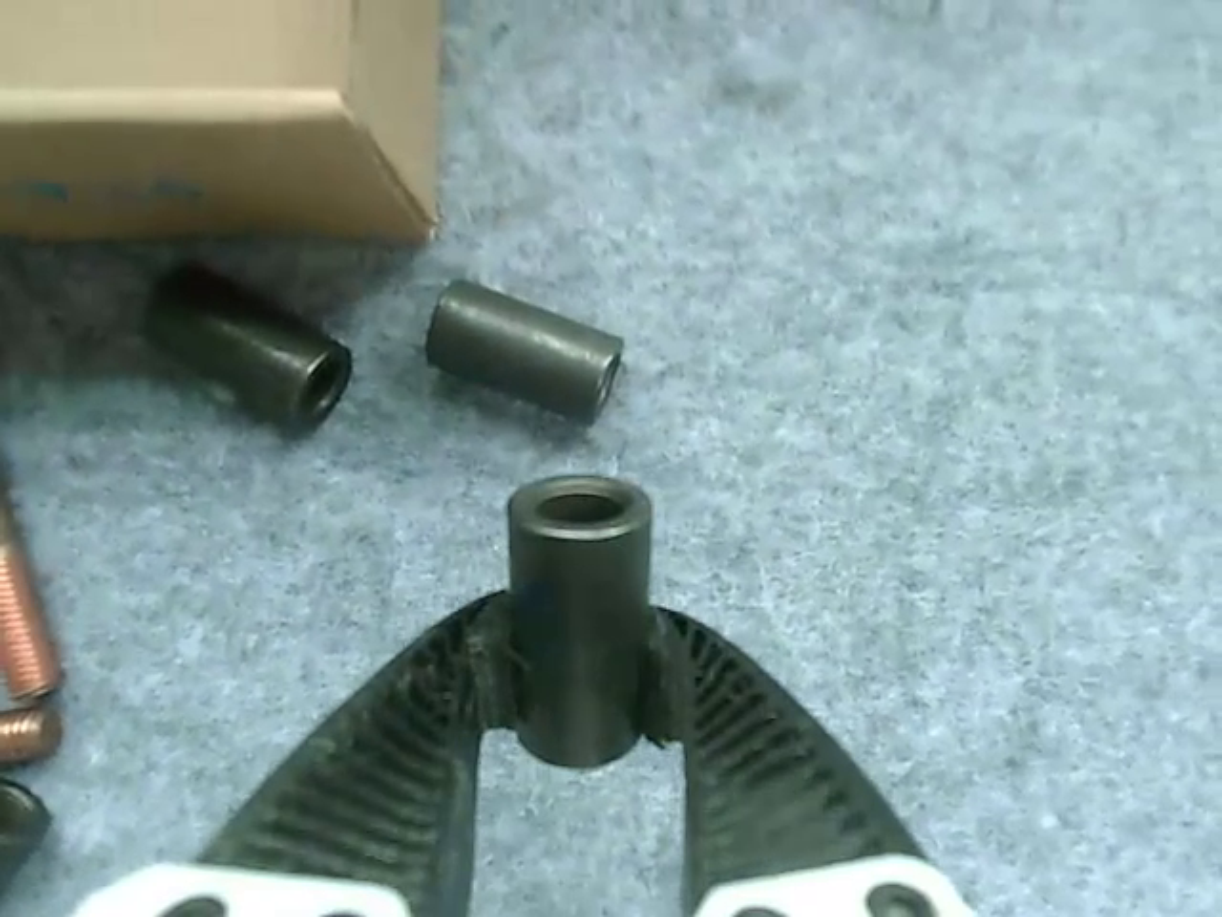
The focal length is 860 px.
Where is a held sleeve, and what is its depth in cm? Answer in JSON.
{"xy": [581, 574], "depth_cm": 10.4}
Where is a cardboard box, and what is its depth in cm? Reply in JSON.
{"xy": [189, 165], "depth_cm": 13.4}
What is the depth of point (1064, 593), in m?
0.171
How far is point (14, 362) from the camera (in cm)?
17.4
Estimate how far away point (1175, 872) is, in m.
0.167
